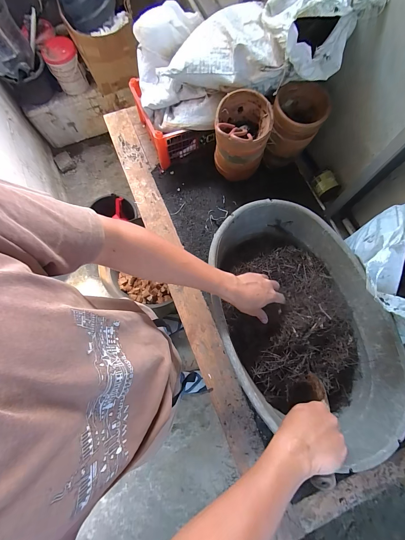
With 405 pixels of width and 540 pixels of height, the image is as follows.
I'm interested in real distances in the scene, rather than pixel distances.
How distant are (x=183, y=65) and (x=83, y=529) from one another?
6.107 feet

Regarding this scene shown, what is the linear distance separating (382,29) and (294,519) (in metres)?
1.154

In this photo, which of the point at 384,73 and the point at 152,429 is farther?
the point at 384,73

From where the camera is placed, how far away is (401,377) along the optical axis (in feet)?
1.648

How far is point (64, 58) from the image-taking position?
1.227m

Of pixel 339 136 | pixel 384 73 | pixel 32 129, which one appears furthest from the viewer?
pixel 32 129

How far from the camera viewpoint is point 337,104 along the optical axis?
0.665 m

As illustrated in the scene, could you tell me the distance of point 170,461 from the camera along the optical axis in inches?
47.50

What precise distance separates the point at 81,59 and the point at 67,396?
5.427ft

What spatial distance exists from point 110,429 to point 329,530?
1.459 meters

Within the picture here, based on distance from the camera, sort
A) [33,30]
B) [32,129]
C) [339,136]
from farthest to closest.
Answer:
[32,129] → [33,30] → [339,136]

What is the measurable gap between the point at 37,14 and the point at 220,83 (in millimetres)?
1207

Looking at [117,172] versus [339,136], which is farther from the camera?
[117,172]

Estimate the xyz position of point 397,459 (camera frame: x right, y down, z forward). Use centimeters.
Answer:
(51.9, 50.4, 64.8)

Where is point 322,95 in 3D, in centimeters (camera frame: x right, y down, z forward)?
(33.0, -47.8, 66.8)

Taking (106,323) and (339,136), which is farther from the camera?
(339,136)

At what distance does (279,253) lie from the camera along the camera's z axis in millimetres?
644

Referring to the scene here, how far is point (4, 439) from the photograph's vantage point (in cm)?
15.9

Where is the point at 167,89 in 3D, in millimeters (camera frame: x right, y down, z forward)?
(-106, -546, 736)

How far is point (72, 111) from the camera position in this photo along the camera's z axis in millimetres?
1455

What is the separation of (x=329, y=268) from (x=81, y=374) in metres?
0.599

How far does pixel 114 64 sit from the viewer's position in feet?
4.013

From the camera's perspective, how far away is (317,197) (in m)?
0.837
